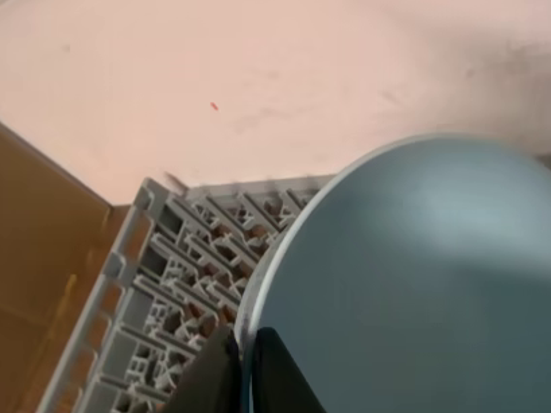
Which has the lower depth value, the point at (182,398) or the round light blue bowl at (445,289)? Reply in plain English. The point at (182,398) is nearer.
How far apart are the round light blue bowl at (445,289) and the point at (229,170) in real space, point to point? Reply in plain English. Roughly 42.0 cm in a straight line.
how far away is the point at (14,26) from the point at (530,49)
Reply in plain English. Best guess: 46.7 cm.
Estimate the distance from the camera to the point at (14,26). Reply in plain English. The depth is 42.3 cm.
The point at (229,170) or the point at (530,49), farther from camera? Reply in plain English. The point at (229,170).
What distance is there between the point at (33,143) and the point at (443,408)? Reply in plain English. About 65.2 cm, straight-line.
